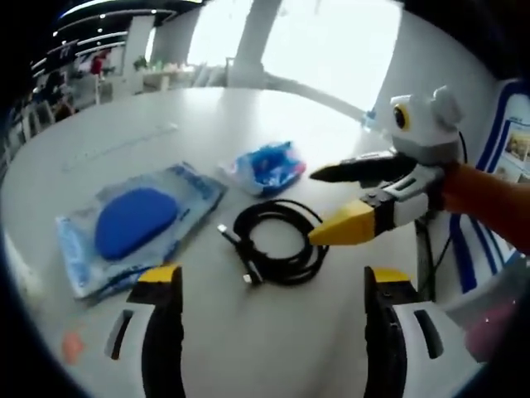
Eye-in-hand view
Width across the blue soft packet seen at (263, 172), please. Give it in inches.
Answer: 2.7 in
